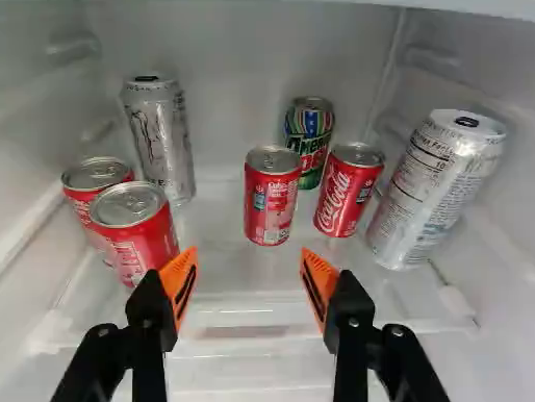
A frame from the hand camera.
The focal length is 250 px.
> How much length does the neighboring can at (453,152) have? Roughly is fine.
about 16 cm
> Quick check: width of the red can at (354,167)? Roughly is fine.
about 5 cm
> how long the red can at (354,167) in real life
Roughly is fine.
about 11 cm
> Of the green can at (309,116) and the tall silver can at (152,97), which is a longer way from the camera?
the green can
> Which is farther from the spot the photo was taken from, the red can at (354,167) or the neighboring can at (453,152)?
the red can
